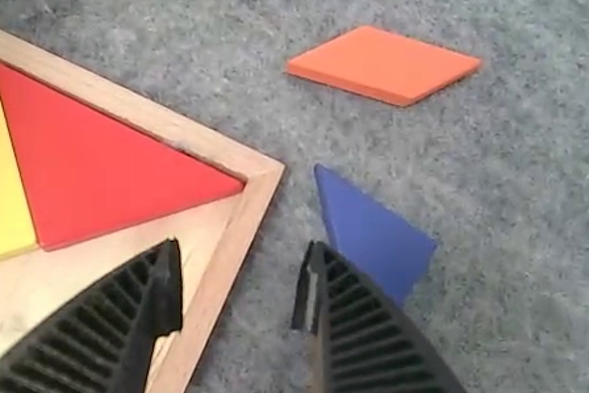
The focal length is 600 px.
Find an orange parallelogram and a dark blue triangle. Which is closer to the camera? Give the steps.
Orange parallelogram: pixel (381, 62), depth ≈ 22.8 cm
Dark blue triangle: pixel (372, 235), depth ≈ 20.2 cm
Depths: 20.2 < 22.8
Answer: dark blue triangle
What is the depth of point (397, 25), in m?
0.241
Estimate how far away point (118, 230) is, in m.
0.202
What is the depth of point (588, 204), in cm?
22.3
